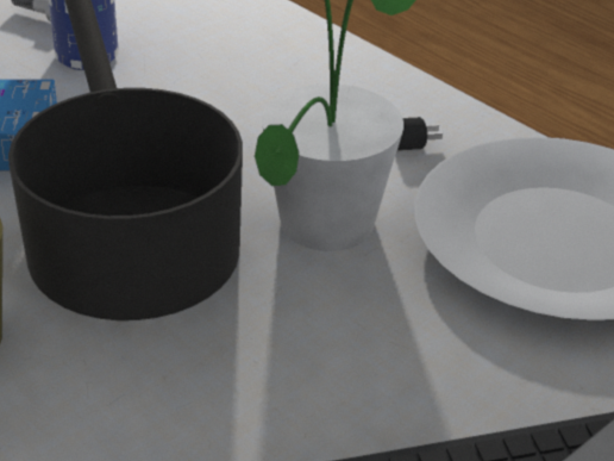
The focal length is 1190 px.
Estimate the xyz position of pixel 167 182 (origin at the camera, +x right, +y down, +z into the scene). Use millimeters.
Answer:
(-115, -39, 980)

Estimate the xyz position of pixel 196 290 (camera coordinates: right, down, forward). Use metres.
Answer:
(-0.080, 0.043, 0.867)

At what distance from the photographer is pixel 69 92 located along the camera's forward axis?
3.623 ft

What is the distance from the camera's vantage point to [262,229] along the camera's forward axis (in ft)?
3.12

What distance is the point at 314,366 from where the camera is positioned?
32.63 inches

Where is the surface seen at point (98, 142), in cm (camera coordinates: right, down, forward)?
(-16.7, -7.1, 95.0)

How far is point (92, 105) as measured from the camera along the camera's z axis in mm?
929

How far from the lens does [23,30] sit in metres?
1.20

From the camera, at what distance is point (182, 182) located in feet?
3.20

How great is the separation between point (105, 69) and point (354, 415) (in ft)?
1.15

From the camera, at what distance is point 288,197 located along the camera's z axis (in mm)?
904

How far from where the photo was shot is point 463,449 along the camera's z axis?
750mm

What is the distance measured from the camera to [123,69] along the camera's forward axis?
3.738 ft
